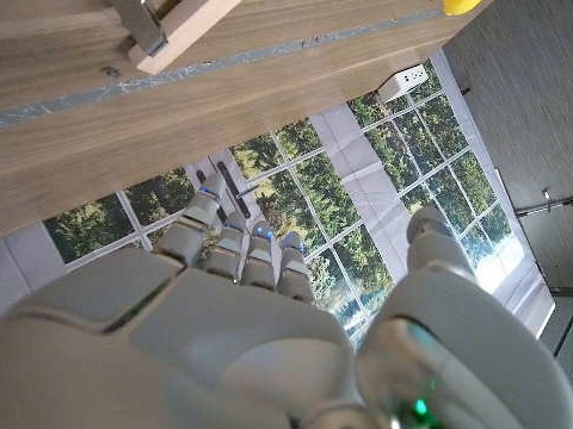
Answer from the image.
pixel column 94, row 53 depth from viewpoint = 223 millimetres.
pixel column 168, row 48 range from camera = 230 millimetres.
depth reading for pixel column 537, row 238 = 1664 millimetres.
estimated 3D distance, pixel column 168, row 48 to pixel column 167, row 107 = 117 millimetres.
